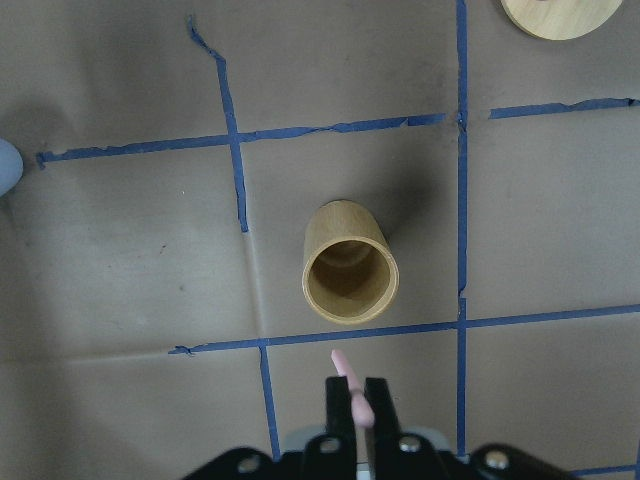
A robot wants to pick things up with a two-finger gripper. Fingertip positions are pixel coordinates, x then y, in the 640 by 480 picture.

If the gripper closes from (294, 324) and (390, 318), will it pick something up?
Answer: No

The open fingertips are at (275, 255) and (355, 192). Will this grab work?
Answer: No

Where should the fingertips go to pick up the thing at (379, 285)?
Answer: [[299, 275], [397, 260]]

